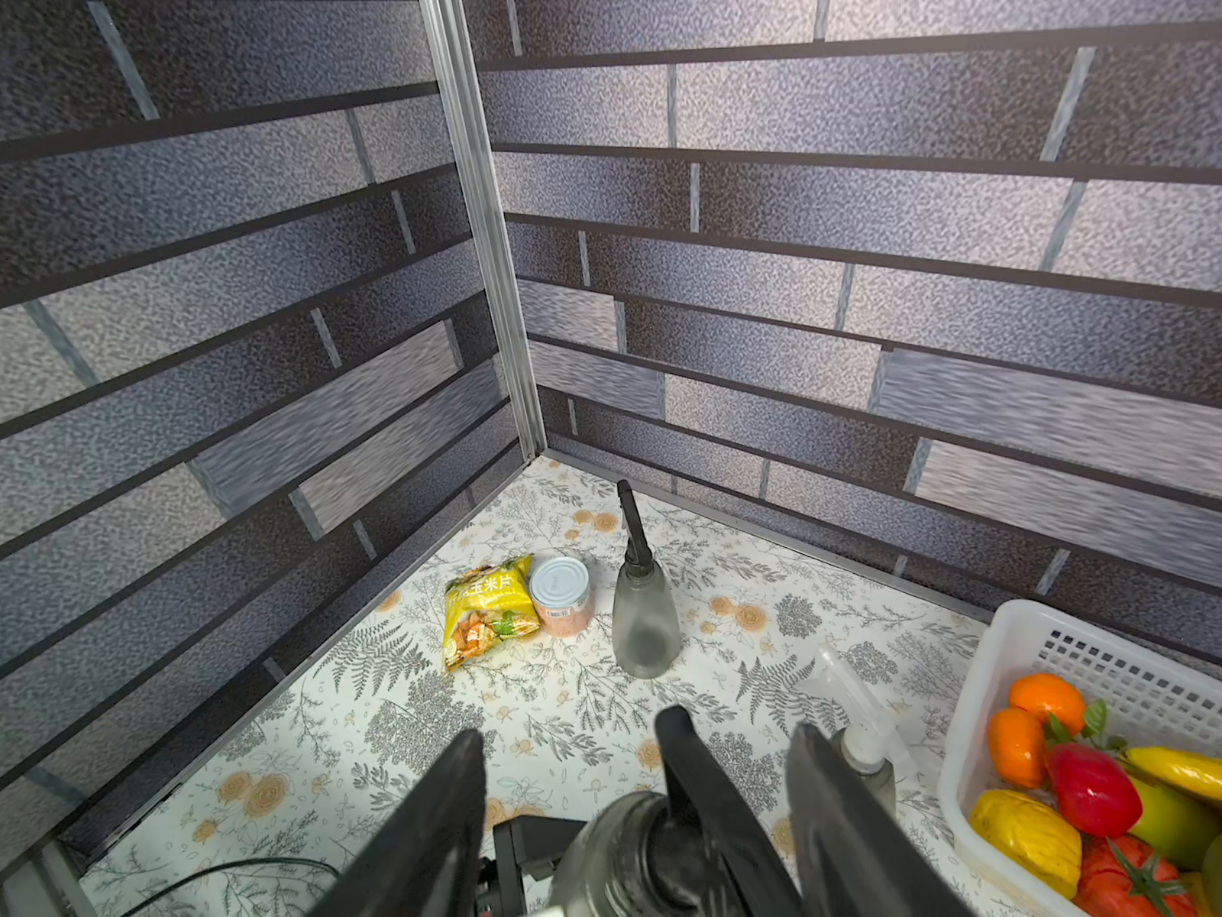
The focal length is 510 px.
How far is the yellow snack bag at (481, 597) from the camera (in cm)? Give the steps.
Actual span ≈ 9.4 cm
Endpoints: (470, 571), (500, 639)
Apparent span = √((500 − 470)² + (639 − 571)²) = 74 px
Distance = focal length × actual span ÷ apparent span = 510 × 9.4 ÷ 74 = 64.8 cm
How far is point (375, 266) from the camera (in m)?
0.642
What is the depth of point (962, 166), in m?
0.471
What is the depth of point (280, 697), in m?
0.618
